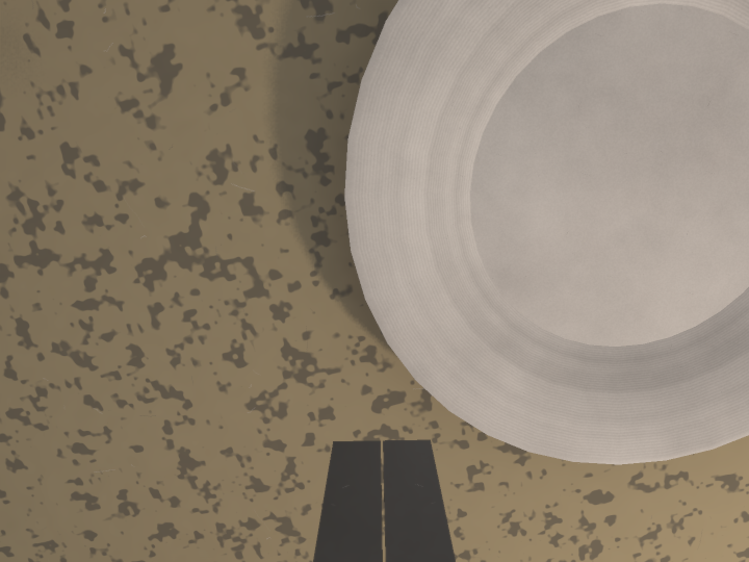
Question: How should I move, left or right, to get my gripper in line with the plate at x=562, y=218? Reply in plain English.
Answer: Relative to the gripper, the plate is on the right.

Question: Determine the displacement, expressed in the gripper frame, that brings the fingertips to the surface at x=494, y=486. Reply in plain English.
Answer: To touch the surface at x=494, y=486, the robot must shift its gripper 58 millimetres to the right, 74 millimetres down and 84 millimetres forward.

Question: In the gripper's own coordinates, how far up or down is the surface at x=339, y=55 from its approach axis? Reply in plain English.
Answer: The vertical component of the surface at x=339, y=55's offset from the gripper axis, in the wrist image, is 124 millimetres up.

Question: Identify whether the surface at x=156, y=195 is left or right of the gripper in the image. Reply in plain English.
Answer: Relative to the end effector, the surface at x=156, y=195 falls on the left.

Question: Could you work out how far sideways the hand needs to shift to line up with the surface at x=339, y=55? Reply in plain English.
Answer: Laterally, the surface at x=339, y=55 lies away from the gripper tips by 16 millimetres to the left.

